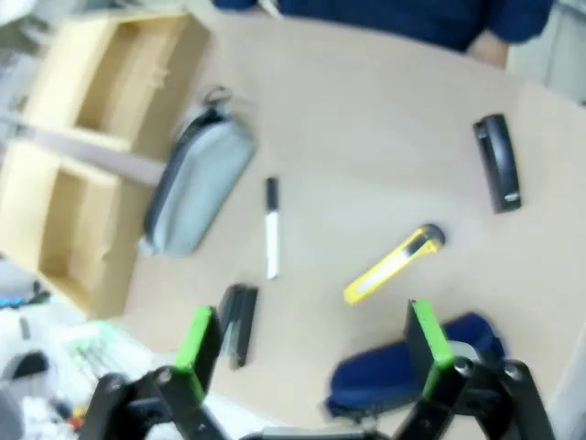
Q: distance from the light grey zip pouch seen at (x=198, y=192) to the spot at pixel (x=203, y=251)? Report lengths in millimetres. No need to be exact. Leave out the unit.
A: 99
Q: distance from the spot at pixel (x=168, y=219) to the black-capped white marker seen at (x=270, y=227)? Report lengths in millimetres. No need to be exact. Leave out the unit.
A: 136
Q: distance from the yellow utility knife seen at (x=394, y=263) to the spot at pixel (x=158, y=113)? Report lengths in millimetres. No need to be exact. Leave out the unit.
A: 394
Q: distance from the spot at pixel (x=309, y=144) to the spot at pixel (x=236, y=334)? Report lengths in millimetres. No need to be exact. Leave out the unit.
A: 275
Q: distance from the spot at pixel (x=379, y=106) to the spot at pixel (x=62, y=395)? Report lengths in millimetres. No need to be exact. Leave out the unit.
A: 1170
